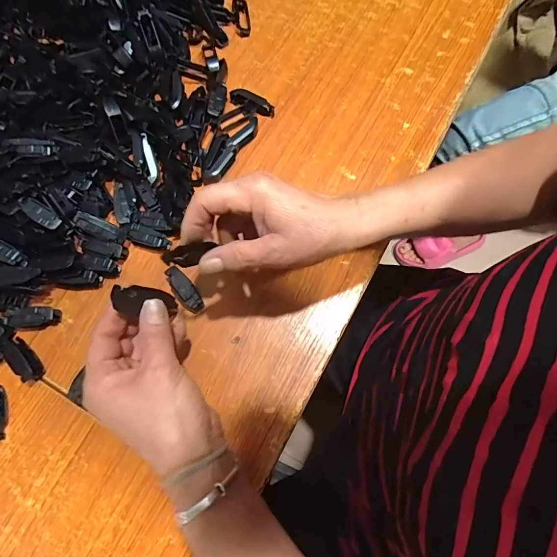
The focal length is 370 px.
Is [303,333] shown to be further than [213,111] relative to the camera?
No

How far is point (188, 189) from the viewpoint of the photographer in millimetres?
388

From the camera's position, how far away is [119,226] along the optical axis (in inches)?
15.03

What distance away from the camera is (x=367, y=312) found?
489 mm

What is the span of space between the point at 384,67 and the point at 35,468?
1.813 ft

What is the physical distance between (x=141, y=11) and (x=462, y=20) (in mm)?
381

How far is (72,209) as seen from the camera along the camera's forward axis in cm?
36.6

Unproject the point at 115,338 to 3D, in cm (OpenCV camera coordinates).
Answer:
(-12.4, 4.5, 28.1)

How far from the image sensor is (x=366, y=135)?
41.4cm

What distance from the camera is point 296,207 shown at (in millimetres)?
260

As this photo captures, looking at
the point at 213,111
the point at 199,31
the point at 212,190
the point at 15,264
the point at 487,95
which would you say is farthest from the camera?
the point at 487,95

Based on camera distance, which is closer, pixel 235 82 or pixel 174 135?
pixel 174 135

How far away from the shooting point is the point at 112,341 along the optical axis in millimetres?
276

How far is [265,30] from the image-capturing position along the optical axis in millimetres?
462

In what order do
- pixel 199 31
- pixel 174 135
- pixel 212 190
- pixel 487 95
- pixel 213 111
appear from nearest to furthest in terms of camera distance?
pixel 212 190 → pixel 174 135 → pixel 213 111 → pixel 199 31 → pixel 487 95

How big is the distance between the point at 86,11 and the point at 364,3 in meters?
0.34

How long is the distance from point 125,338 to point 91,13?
1.293 ft

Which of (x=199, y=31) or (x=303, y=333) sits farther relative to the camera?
(x=199, y=31)

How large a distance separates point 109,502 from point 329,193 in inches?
14.21

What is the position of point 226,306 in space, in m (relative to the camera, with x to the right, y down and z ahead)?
(-0.052, 0.028, 0.367)

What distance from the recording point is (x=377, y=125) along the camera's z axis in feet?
1.36

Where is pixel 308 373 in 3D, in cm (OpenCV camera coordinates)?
(2.8, 8.9, 34.4)

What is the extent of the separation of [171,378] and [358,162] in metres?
0.29
